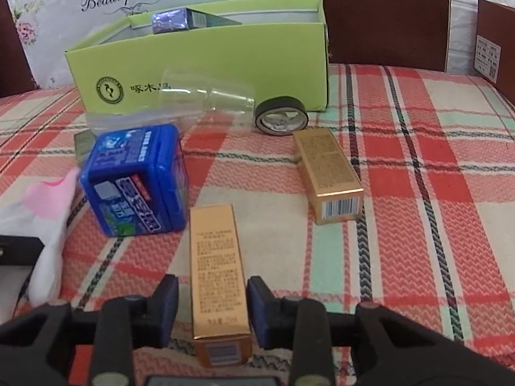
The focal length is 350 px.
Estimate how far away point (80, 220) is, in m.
0.24
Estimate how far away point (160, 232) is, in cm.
22.3
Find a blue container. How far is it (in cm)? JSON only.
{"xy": [138, 182], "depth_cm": 19.6}
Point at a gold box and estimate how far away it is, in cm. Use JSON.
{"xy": [217, 270], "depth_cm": 13.5}
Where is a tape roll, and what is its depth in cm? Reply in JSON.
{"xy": [280, 117], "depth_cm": 28.5}
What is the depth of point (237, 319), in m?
0.12
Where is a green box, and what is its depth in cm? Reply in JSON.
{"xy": [210, 52], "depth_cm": 29.7}
